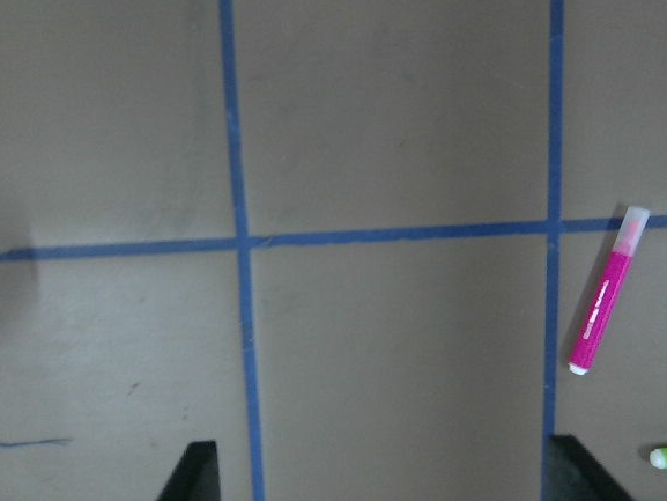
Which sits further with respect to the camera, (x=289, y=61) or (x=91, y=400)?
(x=91, y=400)

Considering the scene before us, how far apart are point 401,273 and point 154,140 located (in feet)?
0.705

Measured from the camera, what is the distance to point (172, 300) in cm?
42.6

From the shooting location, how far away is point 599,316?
414 mm

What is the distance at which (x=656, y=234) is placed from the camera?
1.344 feet

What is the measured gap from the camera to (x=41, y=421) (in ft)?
1.456

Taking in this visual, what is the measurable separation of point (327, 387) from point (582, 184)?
0.255 m

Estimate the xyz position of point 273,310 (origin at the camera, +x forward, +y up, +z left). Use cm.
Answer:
(42.6, -4.8, 4.8)

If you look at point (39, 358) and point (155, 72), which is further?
point (39, 358)

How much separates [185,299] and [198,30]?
203 millimetres

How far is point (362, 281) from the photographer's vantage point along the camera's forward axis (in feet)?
1.379

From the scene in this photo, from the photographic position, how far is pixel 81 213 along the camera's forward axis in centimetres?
41.6

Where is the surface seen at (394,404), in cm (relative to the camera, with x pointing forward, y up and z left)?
(43.6, -12.6, -5.0)

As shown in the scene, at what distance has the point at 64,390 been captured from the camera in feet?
1.442

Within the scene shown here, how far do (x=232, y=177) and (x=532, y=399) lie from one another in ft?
0.980

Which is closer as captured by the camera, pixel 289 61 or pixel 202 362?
pixel 289 61

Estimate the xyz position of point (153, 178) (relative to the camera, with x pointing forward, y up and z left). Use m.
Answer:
(0.411, 0.055, 0.138)

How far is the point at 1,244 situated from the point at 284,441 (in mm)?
274

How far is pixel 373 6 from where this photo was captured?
0.388 meters

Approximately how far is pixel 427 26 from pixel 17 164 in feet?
1.069

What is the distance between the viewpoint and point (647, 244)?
0.411 metres
